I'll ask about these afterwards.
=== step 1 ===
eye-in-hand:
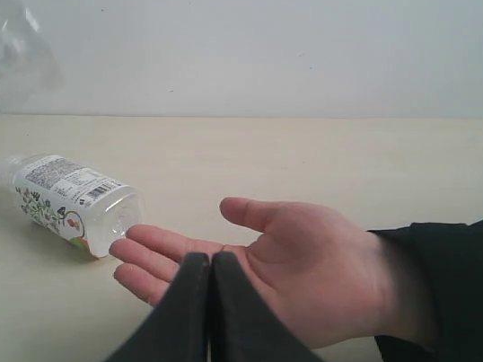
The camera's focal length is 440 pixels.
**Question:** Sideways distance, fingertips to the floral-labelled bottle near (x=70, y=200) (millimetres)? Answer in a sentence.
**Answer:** In the left-right direction, the floral-labelled bottle near (x=70, y=200) is displaced from the claw by 116 millimetres to the left.

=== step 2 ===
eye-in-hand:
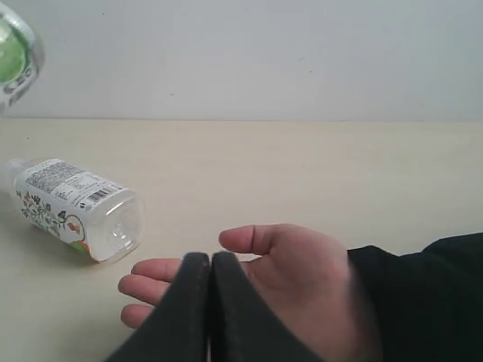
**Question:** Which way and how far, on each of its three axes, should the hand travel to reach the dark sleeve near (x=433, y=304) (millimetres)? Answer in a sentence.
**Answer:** Your fingertips get to the dark sleeve near (x=433, y=304) if you move the hand 108 millimetres to the right, 66 millimetres down and 75 millimetres forward.

